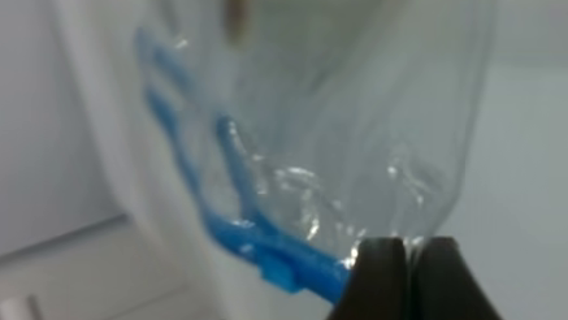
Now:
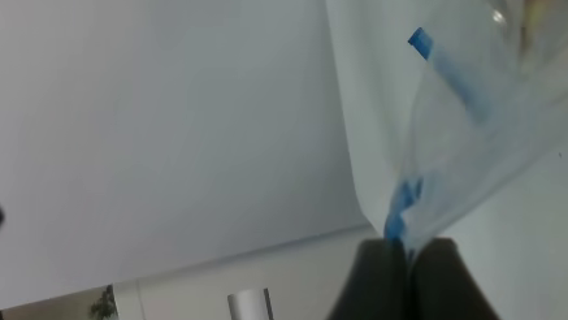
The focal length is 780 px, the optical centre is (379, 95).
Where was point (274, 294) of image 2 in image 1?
[44, 300]
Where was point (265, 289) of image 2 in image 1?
[31, 296]
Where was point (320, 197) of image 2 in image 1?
[72, 190]
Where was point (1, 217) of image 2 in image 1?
out of view
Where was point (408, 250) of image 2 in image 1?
on the gripper
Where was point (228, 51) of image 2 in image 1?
out of view
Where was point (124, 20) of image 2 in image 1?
out of view
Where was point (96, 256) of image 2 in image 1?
out of view
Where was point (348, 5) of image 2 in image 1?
out of view
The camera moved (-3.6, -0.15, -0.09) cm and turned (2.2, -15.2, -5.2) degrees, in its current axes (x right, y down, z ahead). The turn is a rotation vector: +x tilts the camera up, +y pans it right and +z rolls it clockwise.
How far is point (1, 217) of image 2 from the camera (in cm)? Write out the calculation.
In image 1: out of view, so can't triangulate
Estimated depth ≈ 76.5 cm
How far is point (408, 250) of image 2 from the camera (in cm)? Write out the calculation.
In image 1: it moves with the camera, so can't triangulate
Estimated depth ≈ 11.2 cm
